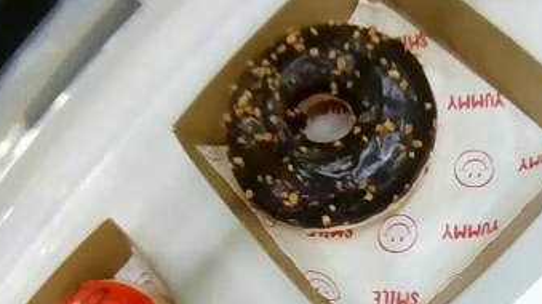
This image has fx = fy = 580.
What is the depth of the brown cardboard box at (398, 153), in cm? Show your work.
Physical size: about 14.6 cm
Edges: (267, 22), (500, 255)
Apparent size = sqrt((500 - 267)^2 + (255 - 22)^2) = 330 px
Depth = focal length * physical size / apparent size = 580 * 14.6 / 330 = 25.7 cm
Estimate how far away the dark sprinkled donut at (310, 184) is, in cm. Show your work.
Physical size: about 8.8 cm
Edges: (228, 138), (436, 111)
Apparent size = sqrt((436 - 228)^2 + (138 - 111)^2) = 210 px
Depth = focal length * physical size / apparent size = 580 * 8.8 / 210 = 24.3 cm
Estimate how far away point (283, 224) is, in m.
0.255
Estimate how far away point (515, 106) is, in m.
0.242
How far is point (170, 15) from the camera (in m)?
0.299
